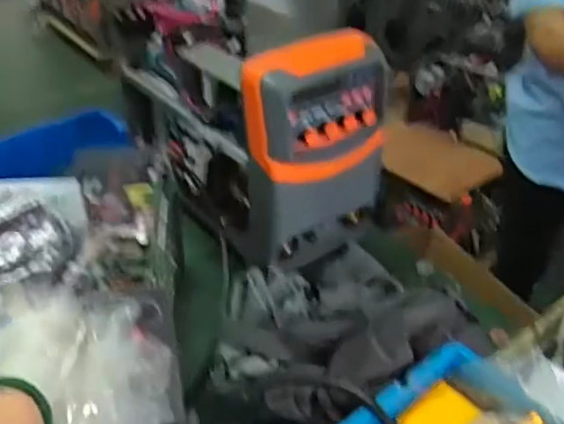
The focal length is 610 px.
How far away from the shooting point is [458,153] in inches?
73.32

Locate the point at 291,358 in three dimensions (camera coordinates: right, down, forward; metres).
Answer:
(0.012, 0.176, 0.731)

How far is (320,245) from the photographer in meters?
0.886

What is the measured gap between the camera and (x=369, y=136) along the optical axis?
80.0 cm

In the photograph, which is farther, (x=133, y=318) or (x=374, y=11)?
(x=374, y=11)

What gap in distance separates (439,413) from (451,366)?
5.2cm

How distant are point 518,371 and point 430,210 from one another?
111.8 centimetres

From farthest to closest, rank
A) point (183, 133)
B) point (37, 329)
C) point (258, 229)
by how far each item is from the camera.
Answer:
1. point (183, 133)
2. point (258, 229)
3. point (37, 329)

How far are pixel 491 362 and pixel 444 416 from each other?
7.8 cm

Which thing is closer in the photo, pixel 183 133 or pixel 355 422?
pixel 355 422

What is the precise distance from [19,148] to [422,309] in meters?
1.160

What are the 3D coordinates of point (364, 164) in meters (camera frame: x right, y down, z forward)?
(0.114, -0.066, 0.845)

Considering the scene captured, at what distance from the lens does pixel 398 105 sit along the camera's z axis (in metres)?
1.930

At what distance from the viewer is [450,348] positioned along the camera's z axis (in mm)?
676

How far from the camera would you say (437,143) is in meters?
1.886

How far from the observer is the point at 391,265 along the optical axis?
3.288ft

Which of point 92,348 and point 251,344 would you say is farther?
point 251,344

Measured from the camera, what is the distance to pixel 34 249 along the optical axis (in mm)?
824

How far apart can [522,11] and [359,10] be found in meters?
1.379

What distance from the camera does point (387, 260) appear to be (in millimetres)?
1005

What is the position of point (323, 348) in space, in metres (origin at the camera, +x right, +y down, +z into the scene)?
(0.050, 0.162, 0.726)

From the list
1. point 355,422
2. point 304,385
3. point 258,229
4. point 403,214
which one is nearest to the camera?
point 355,422

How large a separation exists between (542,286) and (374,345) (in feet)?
3.375
